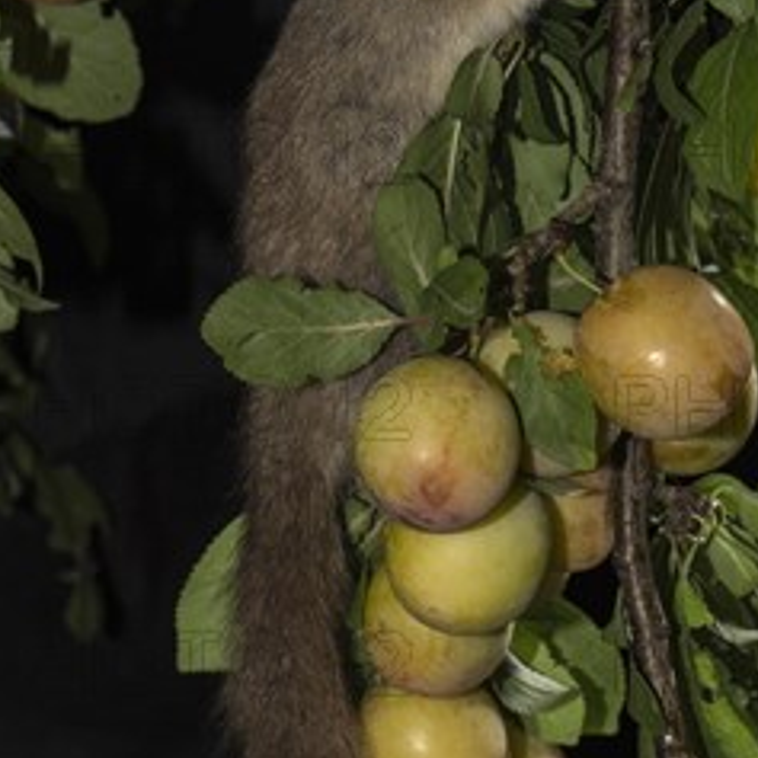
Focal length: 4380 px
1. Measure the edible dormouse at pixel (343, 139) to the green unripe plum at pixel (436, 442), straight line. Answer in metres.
It comes to 0.169 metres.
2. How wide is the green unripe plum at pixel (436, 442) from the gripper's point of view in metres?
0.030 metres wide.
